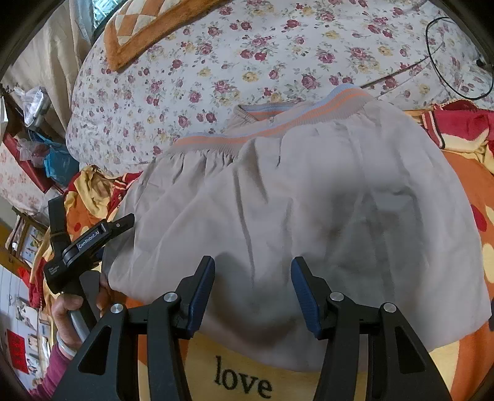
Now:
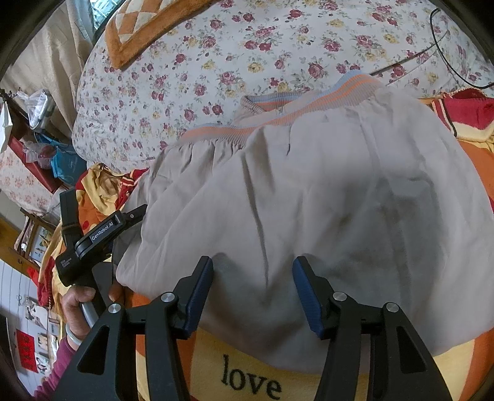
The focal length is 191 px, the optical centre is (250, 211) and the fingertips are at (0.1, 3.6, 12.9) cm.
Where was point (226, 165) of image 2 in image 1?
[218, 176]
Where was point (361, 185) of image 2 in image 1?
[348, 198]
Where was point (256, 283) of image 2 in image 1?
[245, 286]
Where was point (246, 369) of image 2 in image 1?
[238, 369]
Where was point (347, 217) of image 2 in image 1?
[335, 229]
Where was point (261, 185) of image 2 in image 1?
[253, 196]
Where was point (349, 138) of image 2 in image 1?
[338, 151]
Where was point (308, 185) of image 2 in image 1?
[298, 196]
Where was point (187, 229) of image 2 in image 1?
[179, 238]
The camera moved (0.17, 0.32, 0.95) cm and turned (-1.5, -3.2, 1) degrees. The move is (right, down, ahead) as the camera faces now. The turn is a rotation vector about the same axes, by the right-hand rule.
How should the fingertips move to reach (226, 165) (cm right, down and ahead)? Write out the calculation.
In image 1: (218, 176)
Lens distortion: small
With the camera's turn undone = (218, 176) rotated by (1.5, 3.2, -1) degrees = (228, 172)
Shift in y = 172 − 165 = 7 px, too small to triangulate
Depth ≈ 17.3 cm
Right of the camera ≈ -2.3 cm
Down from the camera ≈ -4.3 cm
From the fingertips = (right, down, depth) − fingertips = (-2.3, -4.3, 17.3) − (0.1, 3.6, 12.9) = (-2.4, -7.9, 4.4) cm
Between the fingers? no
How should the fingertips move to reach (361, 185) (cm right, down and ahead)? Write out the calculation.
In image 1: (348, 198)
Lens distortion: too large to triangulate
Depth ≈ 11.5 cm
Right of the camera ≈ 7.7 cm
Down from the camera ≈ -1.8 cm
From the fingertips = (right, down, depth) − fingertips = (7.7, -1.8, 11.5) − (0.1, 3.6, 12.9) = (7.6, -5.4, -1.4) cm
Between the fingers? no
